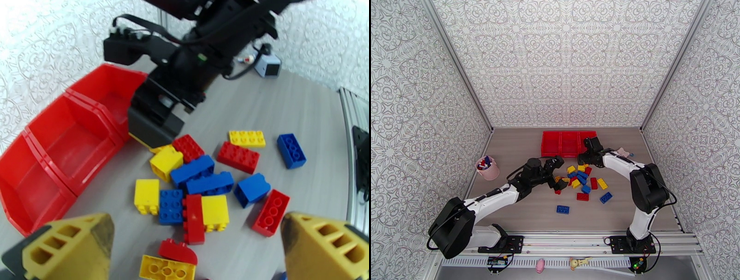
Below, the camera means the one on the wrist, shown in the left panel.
Give the along-axis distance from the fingertip plane to the legos at (x=198, y=171). Report lengths in millimetres.
153mm.

Determine the left-right offset of the legos at (x=198, y=171) from the fingertips. Report lengths in millimetres.
Right: 6mm.

